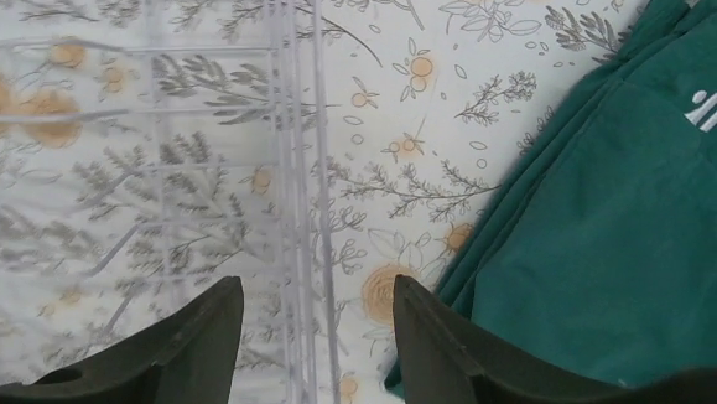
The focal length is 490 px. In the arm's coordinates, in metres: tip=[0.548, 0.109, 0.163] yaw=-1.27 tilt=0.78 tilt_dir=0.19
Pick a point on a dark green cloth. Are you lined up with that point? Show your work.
Dark green cloth: pixel (593, 231)
Spot straight below the gripper: (292, 232)
Error right in the picture ≈ 0.171 m
Error up in the picture ≈ 0.002 m
Picture right, in the arm's axes = (cos(yaw), sin(yaw)) = (cos(-1.27), sin(-1.27)) = (0.296, -0.955)
Picture up, in the arm's axes = (-sin(yaw), cos(yaw)) = (0.955, 0.296)
Move = error right * picture right + error up * picture up = 0.171 * (0.296, -0.955) + 0.002 * (0.955, 0.296) = (0.053, -0.163) m
Target = tip + move = (0.548, 0.109) + (0.053, -0.163) = (0.601, -0.054) m
Distance to move = sqrt(0.053^2 + (-0.163)^2) = 0.171 m
Lined up (within 0.02 m)? 0.171 >= 0.02, so no
